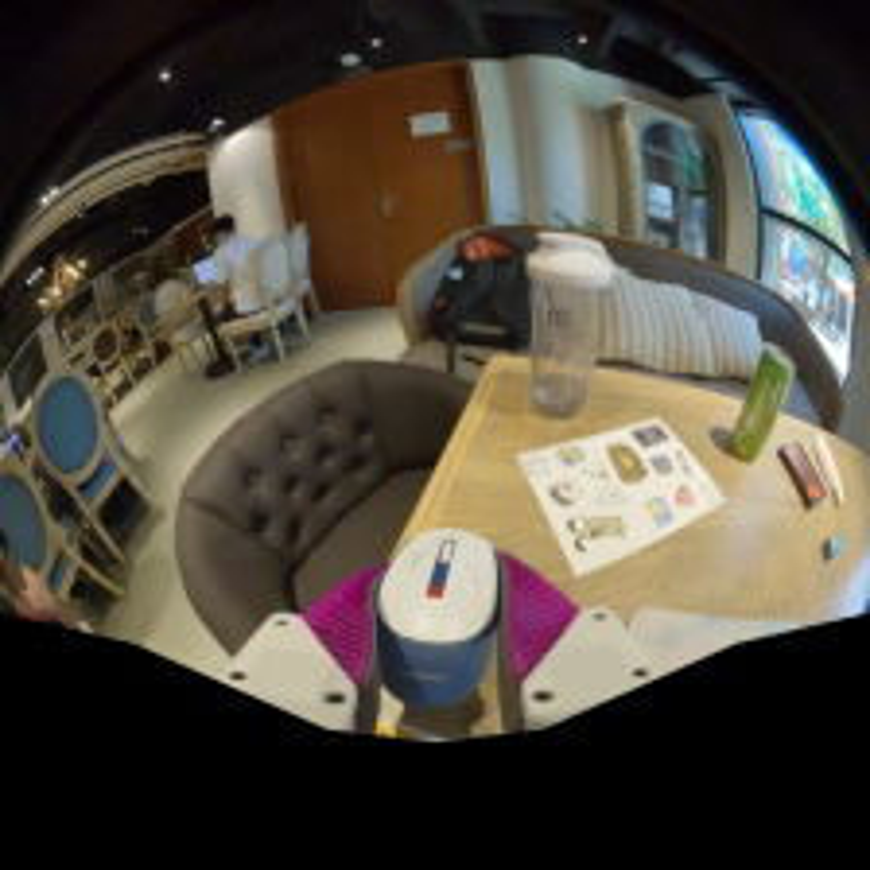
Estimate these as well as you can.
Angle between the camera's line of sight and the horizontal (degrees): 41°
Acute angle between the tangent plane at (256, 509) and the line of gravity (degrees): 19°
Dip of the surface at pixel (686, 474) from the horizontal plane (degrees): 0°
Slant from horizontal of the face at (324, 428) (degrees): 65°
